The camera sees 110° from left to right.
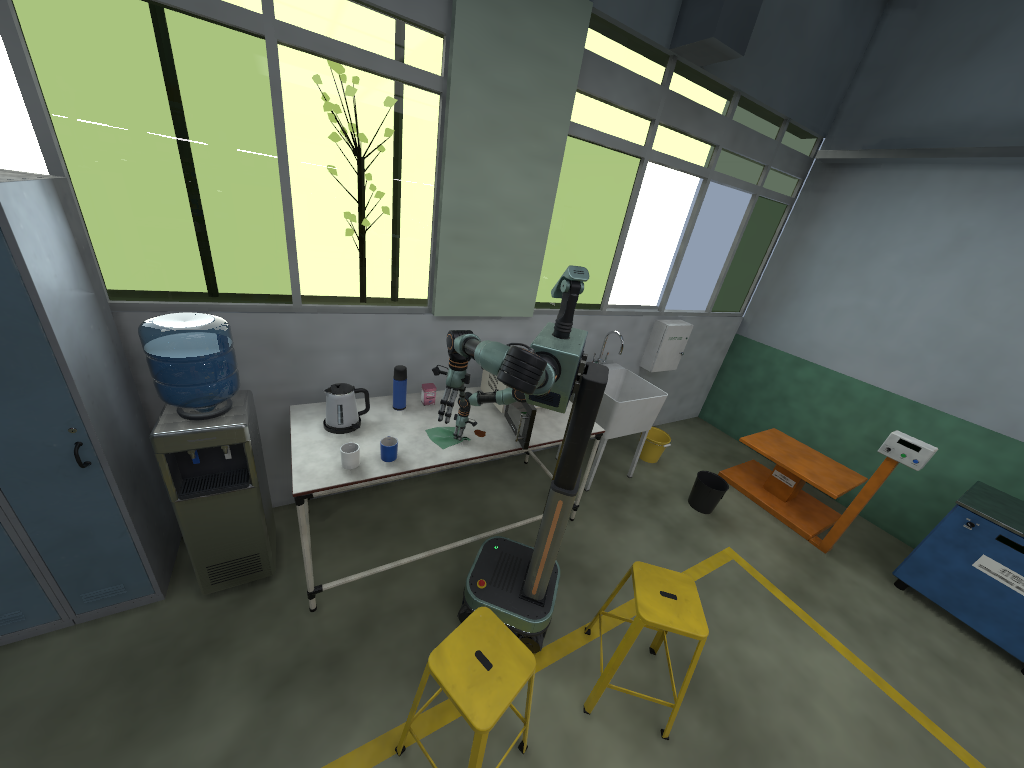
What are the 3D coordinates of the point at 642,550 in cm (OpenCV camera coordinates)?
(90.3, 115.3, 251.7)

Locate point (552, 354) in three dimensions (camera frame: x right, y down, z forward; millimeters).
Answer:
(135, -99, 1215)

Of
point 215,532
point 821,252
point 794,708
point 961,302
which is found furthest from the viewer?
point 821,252

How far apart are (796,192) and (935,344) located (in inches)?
68.65

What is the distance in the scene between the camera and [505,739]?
1513 mm

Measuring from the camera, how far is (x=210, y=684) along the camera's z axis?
1.516 metres

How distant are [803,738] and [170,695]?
2.767 m

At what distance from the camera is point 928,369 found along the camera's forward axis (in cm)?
283.9

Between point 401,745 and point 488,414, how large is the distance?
1.493 meters

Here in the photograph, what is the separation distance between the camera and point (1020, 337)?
2464 millimetres

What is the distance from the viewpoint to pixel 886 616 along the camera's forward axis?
236.1 centimetres

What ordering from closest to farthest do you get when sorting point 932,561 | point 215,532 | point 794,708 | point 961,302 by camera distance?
point 215,532 < point 794,708 < point 932,561 < point 961,302

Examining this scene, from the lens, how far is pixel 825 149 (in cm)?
326.0

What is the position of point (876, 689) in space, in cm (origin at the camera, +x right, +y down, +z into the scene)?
(194.4, 163.0, 193.9)

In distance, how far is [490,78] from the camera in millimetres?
1794

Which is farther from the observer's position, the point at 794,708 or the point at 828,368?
the point at 828,368

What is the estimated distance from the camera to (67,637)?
1577 mm

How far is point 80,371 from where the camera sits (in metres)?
1.276

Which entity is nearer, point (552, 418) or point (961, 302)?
point (552, 418)

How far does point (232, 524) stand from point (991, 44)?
5.478 meters

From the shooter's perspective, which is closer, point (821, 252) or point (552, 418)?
point (552, 418)

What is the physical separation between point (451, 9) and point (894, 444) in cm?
353.4

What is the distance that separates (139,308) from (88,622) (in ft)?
4.698
